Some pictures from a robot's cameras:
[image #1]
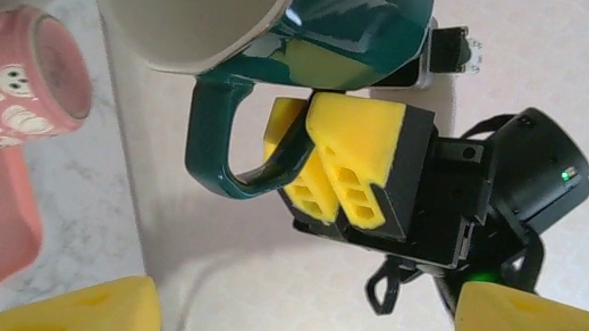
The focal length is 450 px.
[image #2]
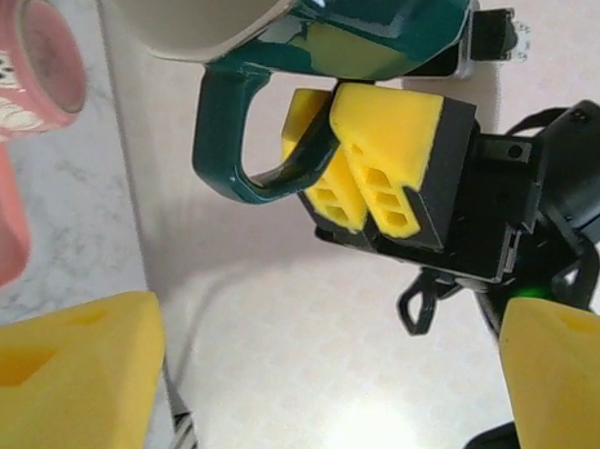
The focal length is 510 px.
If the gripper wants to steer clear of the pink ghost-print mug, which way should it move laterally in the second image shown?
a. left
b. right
b
